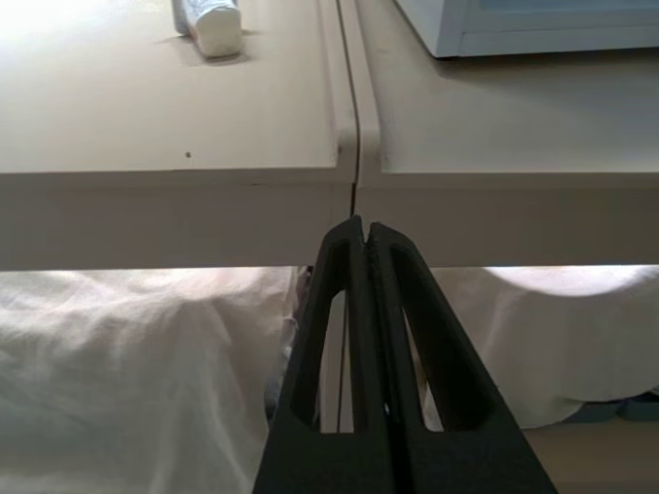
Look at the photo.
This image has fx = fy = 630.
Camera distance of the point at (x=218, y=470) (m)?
0.772 meters
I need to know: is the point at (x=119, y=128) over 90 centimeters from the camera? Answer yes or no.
No
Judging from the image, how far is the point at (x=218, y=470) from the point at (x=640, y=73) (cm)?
62.9 centimeters
